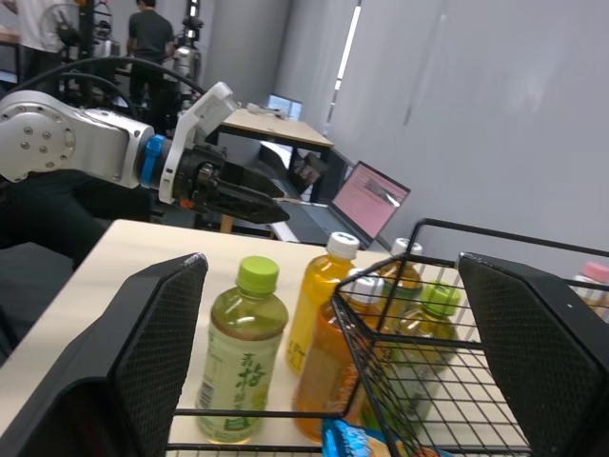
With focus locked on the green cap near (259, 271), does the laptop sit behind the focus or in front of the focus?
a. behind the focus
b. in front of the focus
a
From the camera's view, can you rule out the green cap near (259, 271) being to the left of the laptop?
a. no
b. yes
a
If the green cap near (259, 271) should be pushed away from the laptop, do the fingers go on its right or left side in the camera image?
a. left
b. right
b
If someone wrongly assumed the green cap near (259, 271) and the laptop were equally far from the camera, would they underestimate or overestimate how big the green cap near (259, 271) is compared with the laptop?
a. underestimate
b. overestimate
b
